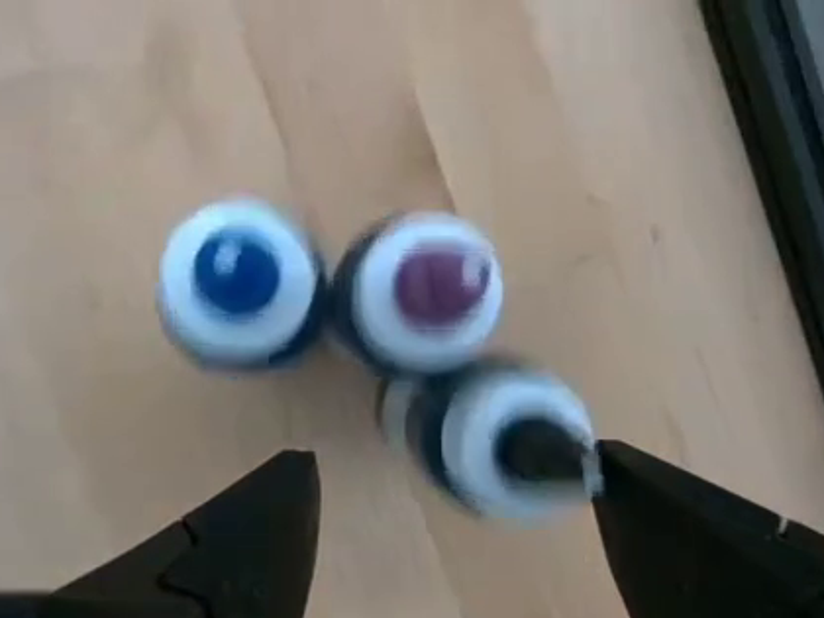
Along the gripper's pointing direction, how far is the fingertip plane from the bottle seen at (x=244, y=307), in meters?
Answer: 0.008 m
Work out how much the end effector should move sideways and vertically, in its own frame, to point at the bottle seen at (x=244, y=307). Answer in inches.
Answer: Left: 1.5 in, up: 1.0 in
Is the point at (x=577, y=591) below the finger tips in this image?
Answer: Yes
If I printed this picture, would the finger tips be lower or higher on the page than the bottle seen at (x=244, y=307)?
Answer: Lower
